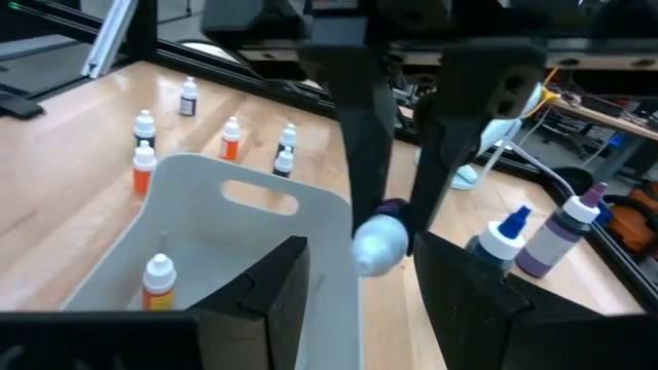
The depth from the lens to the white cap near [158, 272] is 8 inches.
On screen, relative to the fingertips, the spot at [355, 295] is lower.
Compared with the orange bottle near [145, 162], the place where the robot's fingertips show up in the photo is lower.
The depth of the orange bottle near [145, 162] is 11 inches.
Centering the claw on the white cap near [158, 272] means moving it 4 inches left and 2 inches down.
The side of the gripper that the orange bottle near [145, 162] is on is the left.
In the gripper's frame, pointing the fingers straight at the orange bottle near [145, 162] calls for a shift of 7 inches left and 1 inch down.
